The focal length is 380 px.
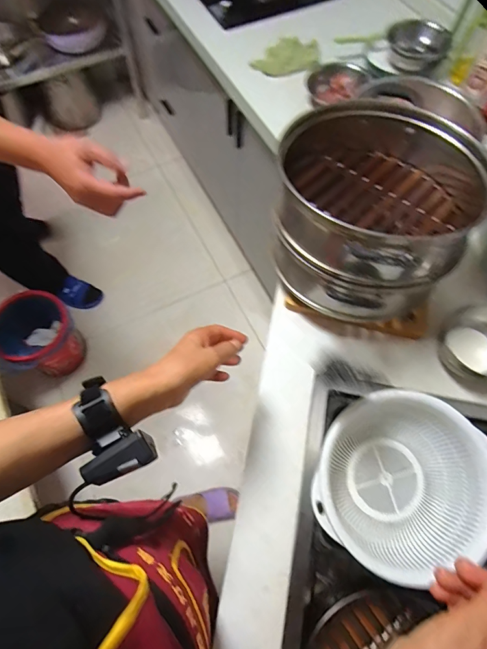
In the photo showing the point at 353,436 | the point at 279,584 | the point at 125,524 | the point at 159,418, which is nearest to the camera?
the point at 125,524

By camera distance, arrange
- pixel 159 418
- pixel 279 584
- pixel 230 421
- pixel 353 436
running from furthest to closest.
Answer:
pixel 230 421 → pixel 159 418 → pixel 353 436 → pixel 279 584

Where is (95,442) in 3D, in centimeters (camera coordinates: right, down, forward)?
(-15.0, 12.0, 36.8)

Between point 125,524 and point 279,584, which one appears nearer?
point 125,524

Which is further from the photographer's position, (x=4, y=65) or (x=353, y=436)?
(x=4, y=65)

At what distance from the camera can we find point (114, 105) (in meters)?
1.997

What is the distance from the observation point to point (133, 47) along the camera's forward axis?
1.764m

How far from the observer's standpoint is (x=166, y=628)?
0.290 metres

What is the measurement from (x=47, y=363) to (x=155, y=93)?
4.773ft

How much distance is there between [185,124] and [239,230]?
2.507 feet

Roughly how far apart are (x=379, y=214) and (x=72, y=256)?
1.559 meters

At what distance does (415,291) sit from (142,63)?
186.6 centimetres

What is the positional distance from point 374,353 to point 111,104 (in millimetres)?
2009

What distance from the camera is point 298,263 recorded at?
633 millimetres

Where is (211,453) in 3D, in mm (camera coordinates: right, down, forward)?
(-123, 499, 1417)

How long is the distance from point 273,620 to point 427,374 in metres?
0.448

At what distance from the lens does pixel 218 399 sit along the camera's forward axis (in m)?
1.553

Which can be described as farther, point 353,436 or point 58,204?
point 58,204

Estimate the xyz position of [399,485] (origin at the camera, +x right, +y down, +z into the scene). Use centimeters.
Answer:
(26.5, 27.5, 62.9)

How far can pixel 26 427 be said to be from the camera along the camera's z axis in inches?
13.28

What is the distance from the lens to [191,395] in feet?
5.021

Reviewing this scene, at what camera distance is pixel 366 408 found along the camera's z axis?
588 mm

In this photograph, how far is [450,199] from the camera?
0.651 m
